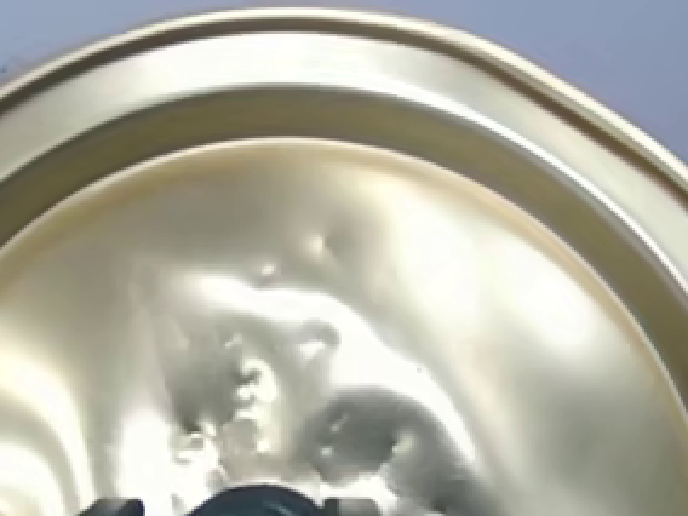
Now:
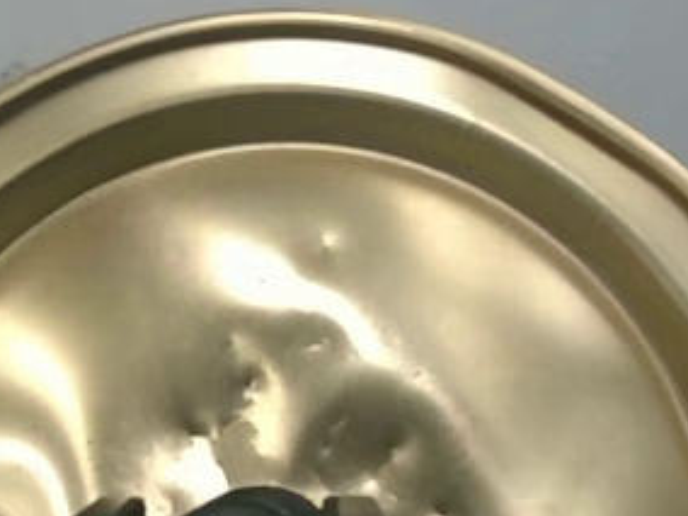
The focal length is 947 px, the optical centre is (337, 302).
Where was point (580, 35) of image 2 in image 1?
out of view
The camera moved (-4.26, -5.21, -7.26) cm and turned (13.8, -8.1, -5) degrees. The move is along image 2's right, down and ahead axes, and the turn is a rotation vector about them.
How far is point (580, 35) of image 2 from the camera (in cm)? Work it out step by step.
Same point in image 1: out of view, so can't triangulate
Depth ~ 36.5 cm
